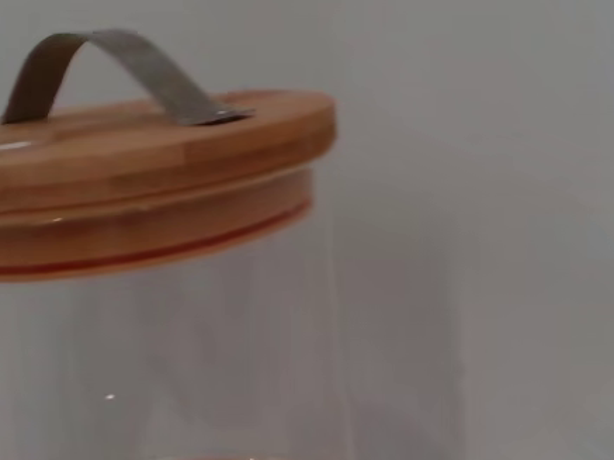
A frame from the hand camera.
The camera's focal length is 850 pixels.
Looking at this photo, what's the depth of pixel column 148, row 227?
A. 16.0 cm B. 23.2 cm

B. 23.2 cm

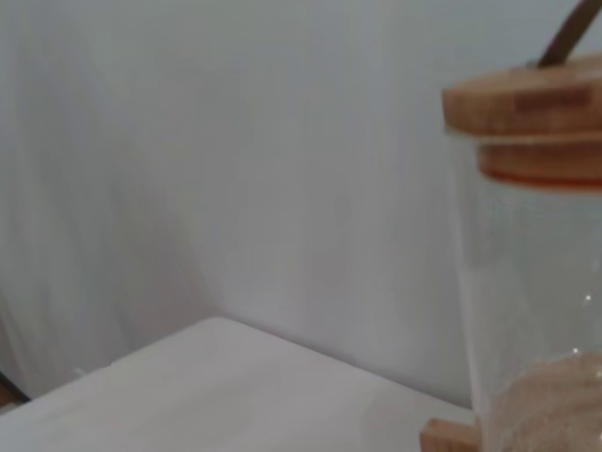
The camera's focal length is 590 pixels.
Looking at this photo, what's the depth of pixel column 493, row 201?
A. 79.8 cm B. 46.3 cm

B. 46.3 cm

